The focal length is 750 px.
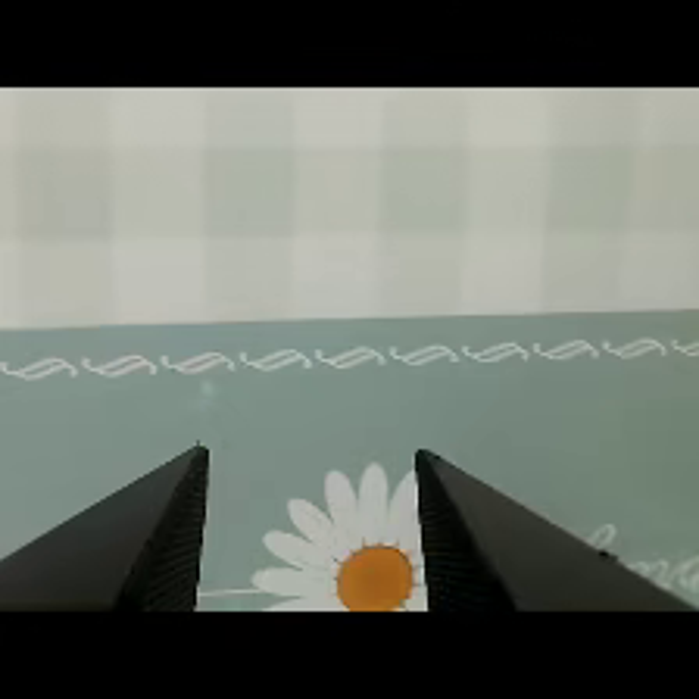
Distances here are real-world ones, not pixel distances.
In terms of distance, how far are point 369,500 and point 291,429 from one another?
5.1cm

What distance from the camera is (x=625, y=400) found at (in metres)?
0.364

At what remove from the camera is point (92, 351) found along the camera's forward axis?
32.9 cm

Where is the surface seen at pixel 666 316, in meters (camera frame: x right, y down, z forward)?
(0.163, -0.022, 0.359)

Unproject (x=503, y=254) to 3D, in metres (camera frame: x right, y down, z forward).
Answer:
(0.082, -0.049, 0.344)

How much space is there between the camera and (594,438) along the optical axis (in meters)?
0.365

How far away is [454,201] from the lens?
1.107ft

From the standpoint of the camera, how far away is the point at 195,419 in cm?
34.0

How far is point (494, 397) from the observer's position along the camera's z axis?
35.6cm

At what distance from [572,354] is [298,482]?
0.144 metres

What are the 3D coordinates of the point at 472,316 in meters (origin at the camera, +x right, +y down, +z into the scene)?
(0.068, -0.021, 0.348)

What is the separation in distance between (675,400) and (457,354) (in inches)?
4.47

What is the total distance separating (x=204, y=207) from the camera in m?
0.325

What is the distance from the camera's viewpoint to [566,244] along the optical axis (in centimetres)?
34.7

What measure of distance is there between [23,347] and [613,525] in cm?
29.2

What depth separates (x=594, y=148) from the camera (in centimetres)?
34.0

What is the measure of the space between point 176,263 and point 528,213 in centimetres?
16.1

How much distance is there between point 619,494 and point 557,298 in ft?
0.343
